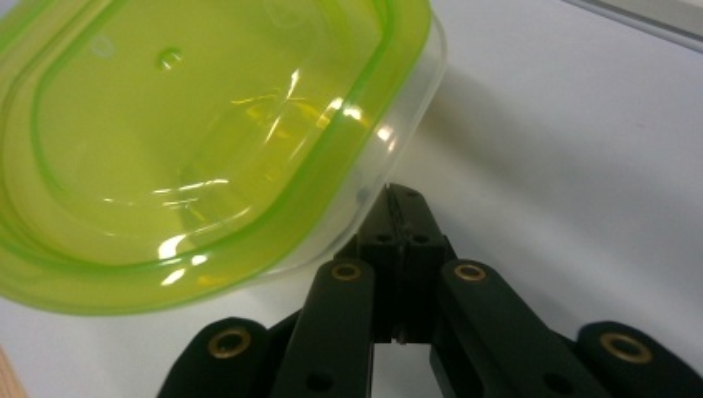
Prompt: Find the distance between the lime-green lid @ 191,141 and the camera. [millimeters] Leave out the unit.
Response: 141

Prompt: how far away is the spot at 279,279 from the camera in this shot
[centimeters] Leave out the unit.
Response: 10.0

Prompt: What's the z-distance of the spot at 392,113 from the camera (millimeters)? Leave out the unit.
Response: 126

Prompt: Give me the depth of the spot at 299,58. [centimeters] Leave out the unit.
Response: 15.2

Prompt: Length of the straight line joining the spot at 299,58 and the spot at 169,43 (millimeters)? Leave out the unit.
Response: 69

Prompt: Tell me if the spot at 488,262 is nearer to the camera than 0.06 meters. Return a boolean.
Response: false

